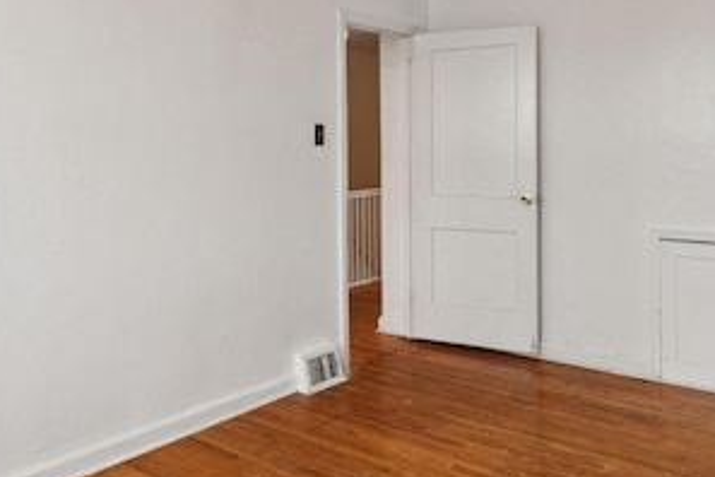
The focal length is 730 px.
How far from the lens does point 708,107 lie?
13.2ft

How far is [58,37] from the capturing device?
2.67 m

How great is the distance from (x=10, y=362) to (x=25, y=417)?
228 mm

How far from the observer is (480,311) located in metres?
4.74

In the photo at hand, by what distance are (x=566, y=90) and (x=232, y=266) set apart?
2.29m

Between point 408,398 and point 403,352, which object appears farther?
point 403,352

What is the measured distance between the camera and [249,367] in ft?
12.1

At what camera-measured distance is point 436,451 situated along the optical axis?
330 cm

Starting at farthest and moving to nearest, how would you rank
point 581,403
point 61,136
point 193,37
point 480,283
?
point 480,283, point 581,403, point 193,37, point 61,136

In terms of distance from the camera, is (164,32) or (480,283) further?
(480,283)

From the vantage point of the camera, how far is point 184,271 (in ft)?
10.8

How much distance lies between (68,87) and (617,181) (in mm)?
3068

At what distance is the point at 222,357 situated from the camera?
3.55 metres

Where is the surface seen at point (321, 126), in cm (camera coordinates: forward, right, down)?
(400, -21, -63)

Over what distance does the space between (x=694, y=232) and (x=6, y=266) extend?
342 cm

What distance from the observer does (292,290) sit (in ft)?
12.8

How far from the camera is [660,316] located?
13.9 feet

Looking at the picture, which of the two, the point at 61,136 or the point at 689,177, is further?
the point at 689,177

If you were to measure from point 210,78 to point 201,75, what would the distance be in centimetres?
6

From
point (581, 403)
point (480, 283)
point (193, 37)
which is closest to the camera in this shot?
point (193, 37)

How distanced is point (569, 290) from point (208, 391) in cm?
226

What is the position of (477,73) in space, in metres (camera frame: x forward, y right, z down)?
(4.55, 0.74, -1.04)

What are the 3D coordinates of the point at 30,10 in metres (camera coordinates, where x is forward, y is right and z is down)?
(2.57, -1.24, -0.86)
